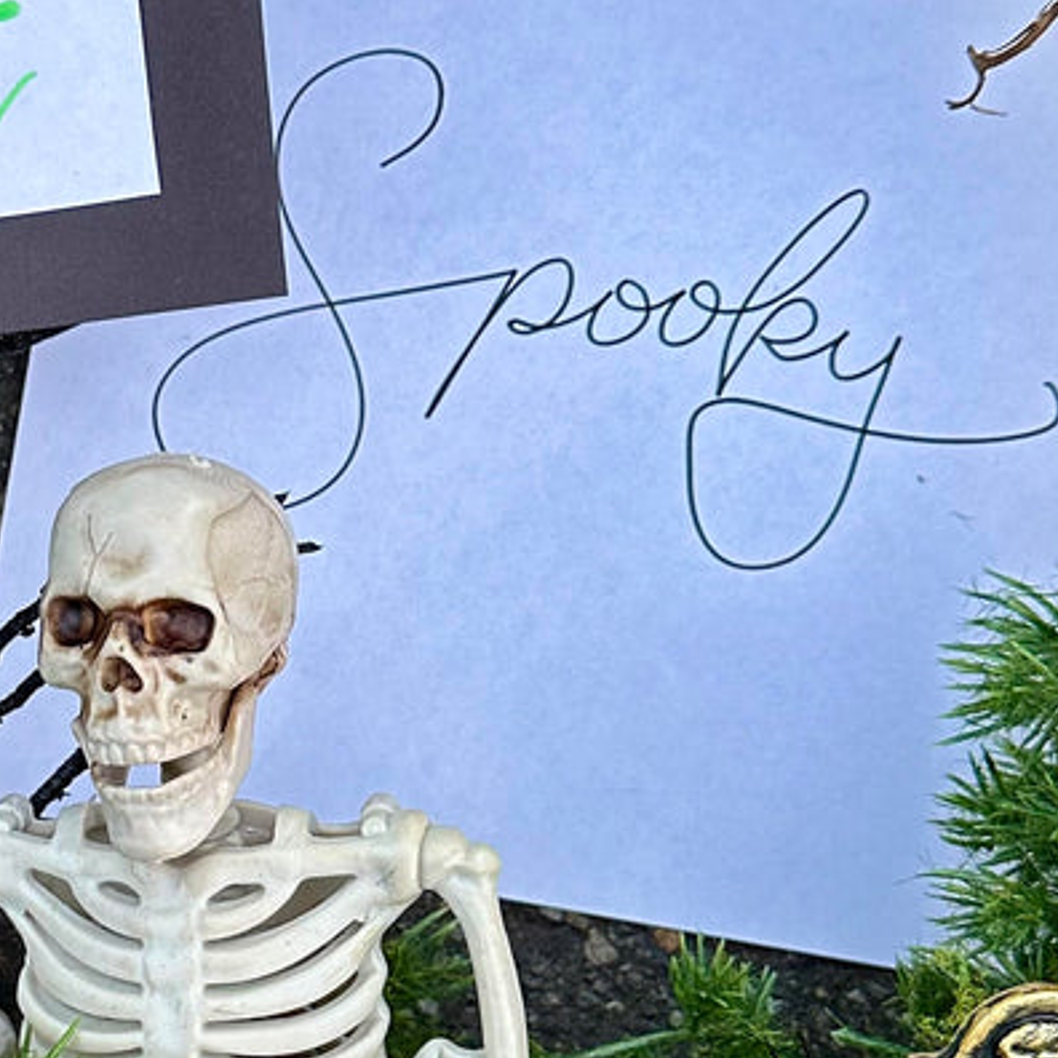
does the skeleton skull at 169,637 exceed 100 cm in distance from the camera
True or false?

false

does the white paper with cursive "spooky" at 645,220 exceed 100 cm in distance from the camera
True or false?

false

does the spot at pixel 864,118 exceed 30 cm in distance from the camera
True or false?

true

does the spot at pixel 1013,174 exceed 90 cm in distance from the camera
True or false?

false

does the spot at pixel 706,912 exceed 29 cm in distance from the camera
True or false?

true

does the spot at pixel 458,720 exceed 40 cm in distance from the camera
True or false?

true

